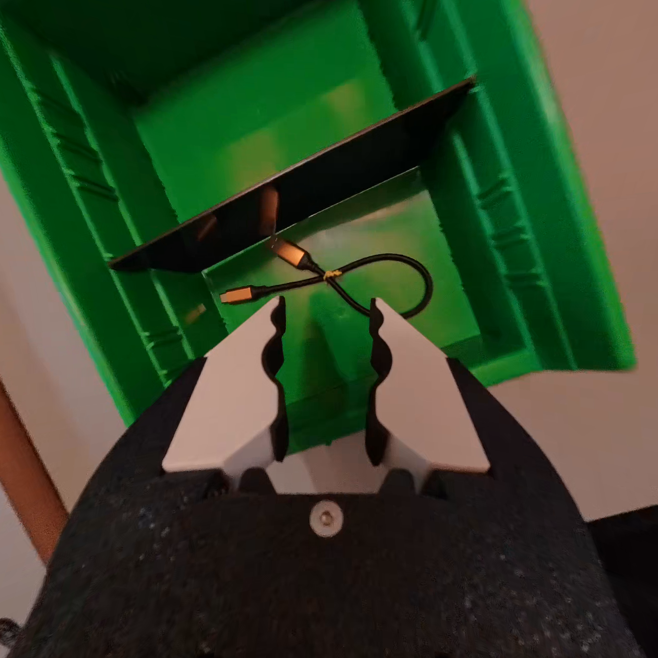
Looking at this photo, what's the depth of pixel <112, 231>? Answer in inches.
6 inches.
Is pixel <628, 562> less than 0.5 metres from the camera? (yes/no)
Yes.
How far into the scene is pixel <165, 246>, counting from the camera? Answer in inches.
6 inches.
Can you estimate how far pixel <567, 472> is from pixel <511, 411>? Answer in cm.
7 centimetres.
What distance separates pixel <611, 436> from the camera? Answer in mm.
210 millimetres.
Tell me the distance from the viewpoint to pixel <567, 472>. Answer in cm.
22 centimetres.
